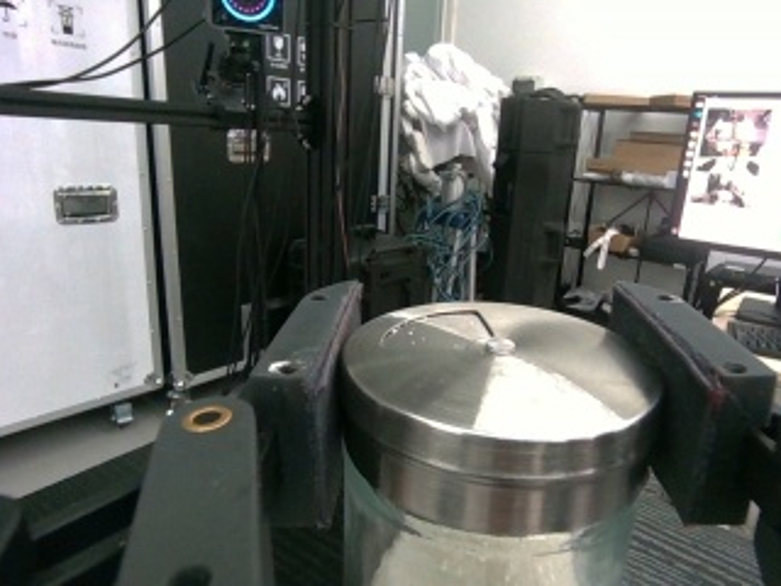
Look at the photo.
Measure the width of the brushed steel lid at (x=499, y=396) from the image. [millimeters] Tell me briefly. The brushed steel lid at (x=499, y=396) has a width of 44 mm.
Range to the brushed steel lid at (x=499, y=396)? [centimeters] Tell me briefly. The estimated depth of the brushed steel lid at (x=499, y=396) from the camera is 7 cm.
